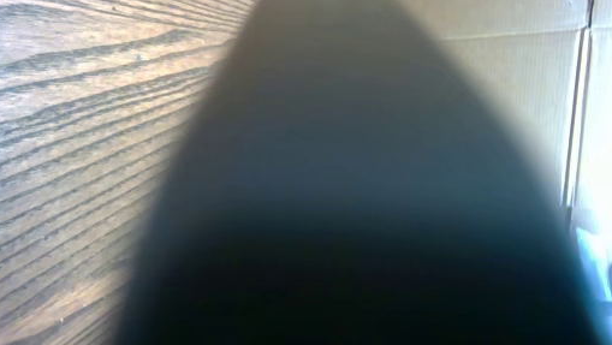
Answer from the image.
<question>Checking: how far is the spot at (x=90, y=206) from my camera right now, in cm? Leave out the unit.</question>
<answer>17.8</answer>
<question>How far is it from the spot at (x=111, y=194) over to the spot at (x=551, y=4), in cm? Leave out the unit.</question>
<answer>93.4</answer>
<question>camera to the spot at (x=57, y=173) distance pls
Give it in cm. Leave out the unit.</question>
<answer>16.1</answer>
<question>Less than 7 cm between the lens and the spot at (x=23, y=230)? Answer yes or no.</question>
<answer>No</answer>
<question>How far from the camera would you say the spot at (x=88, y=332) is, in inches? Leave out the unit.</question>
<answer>7.0</answer>
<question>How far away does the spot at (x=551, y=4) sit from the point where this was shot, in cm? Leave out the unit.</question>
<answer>81.4</answer>
